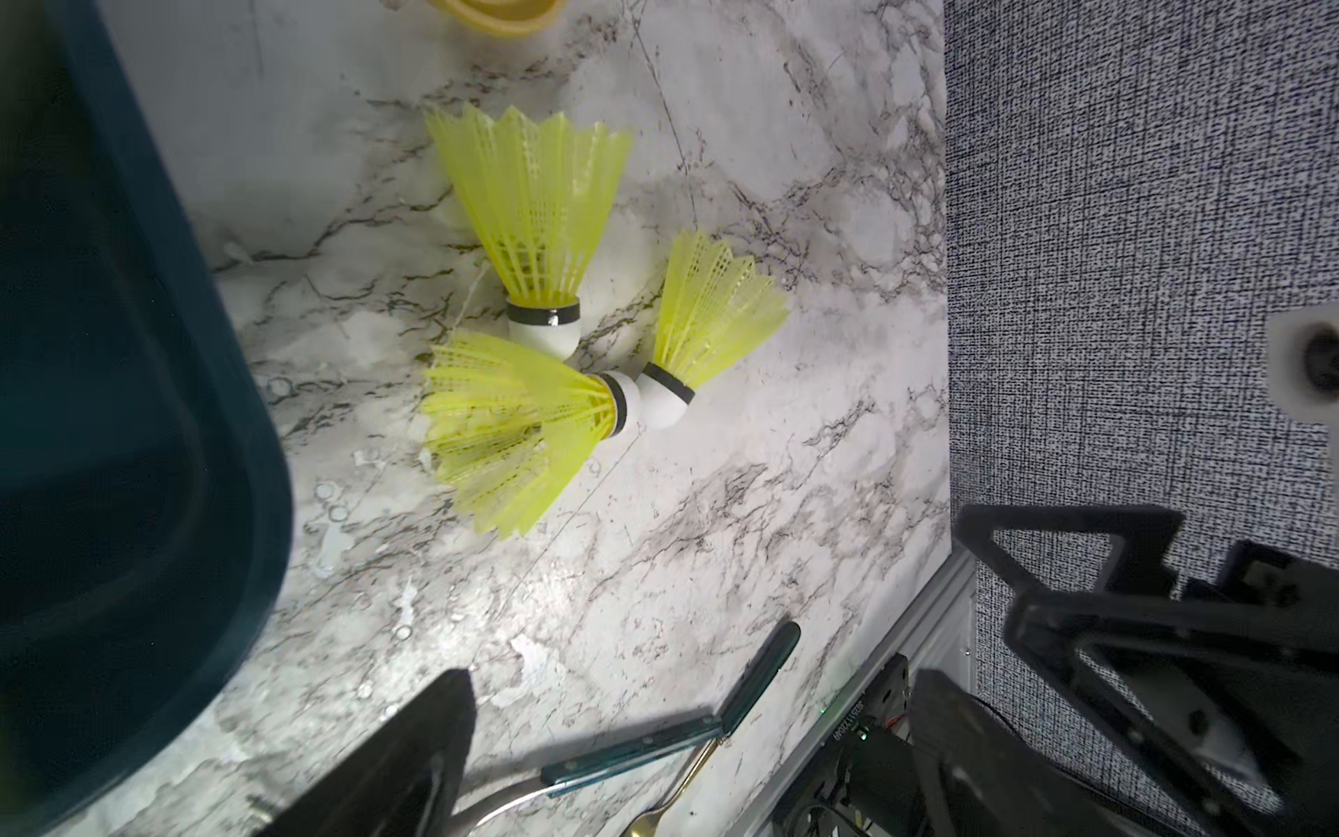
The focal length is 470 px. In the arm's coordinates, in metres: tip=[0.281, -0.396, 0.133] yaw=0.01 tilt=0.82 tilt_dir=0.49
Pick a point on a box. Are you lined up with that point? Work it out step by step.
Box: at (146, 363)
Going straight down, the gripper lands at: (474, 539)
Offset right in the image: about -0.076 m
Offset up in the image: about 0.063 m
Image right, in the arm's axes = (cos(yaw), sin(yaw)) = (cos(0.01), sin(0.01)) = (1.000, 0.010)
Image up, in the arm's axes = (-sin(yaw), cos(yaw)) = (-0.010, 1.000)
Move = offset right * image right + offset up * image up = -0.076 * (1.000, 0.010) + 0.063 * (-0.010, 1.000) = (-0.077, 0.062) m
New position = tip + move = (0.281, -0.396) + (-0.077, 0.062) = (0.204, -0.334) m
Distance to move = sqrt((-0.077)^2 + 0.062^2) = 0.099 m
Lined up (within 0.02 m)? 0.099 >= 0.02, so no
